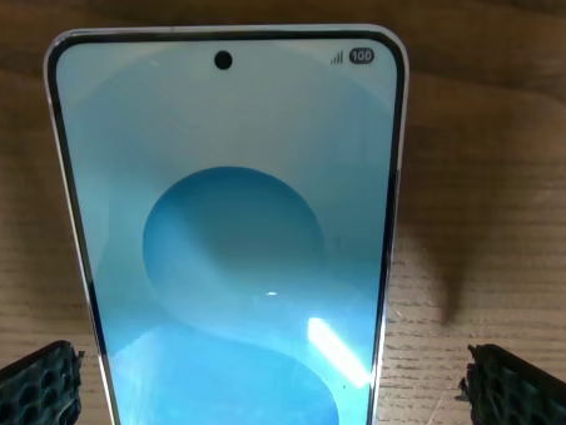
**Question:** How much more must the gripper move forward for its fingers to be level with the phone located at (228, 124)? No need to be exact.
**Answer:** The phone located at (228, 124): 10 mm.

**Question:** Is moving up or moving down in the wrist cam view what aims the gripper at the phone located at (228, 124)?
**Answer:** Move up in the image.

**Question:** My fingers vs the phone located at (228, 124): how far apart, left to right? No need to be exact.
**Answer:** Around 8 mm left.

